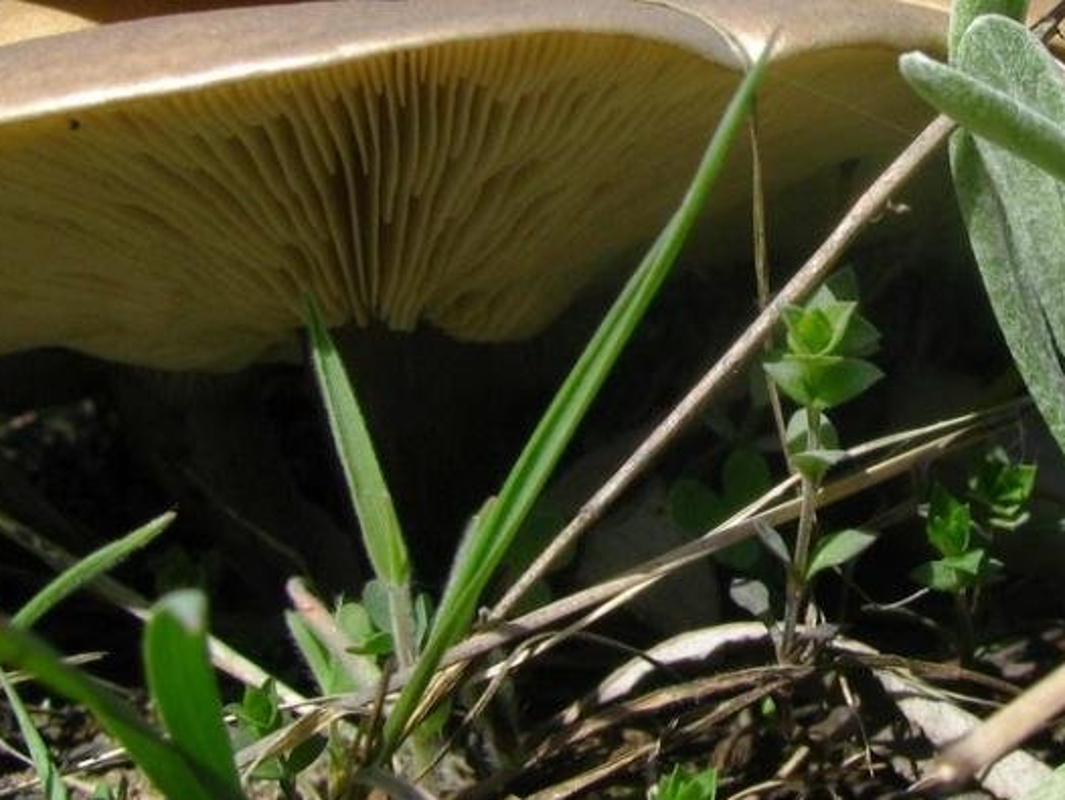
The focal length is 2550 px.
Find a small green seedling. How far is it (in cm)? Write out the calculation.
Position in the image: (808, 422)
Endpoints: (794, 624), (829, 276)
Apparent size = √((829 - 794)² + (624 - 276)²) = 350 px
True size ≈ 2.2 cm
Depth = focal length · true size / apparent size = 2550 · 2.2 / 350 = 16.0 cm
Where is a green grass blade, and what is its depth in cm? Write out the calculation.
Position in the image: (567, 414)
Endpoints: (387, 752), (770, 57)
Apparent size = √((770 - 387)² + (752 - 57)²) = 794 px
True size ≈ 4.6 cm
Depth = focal length · true size / apparent size = 2550 · 4.6 / 794 = 14.8 cm
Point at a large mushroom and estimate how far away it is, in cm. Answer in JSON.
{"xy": [262, 161], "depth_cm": 16.3}
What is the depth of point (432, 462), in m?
0.194
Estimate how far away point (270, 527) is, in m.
0.194
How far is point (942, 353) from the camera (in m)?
0.209
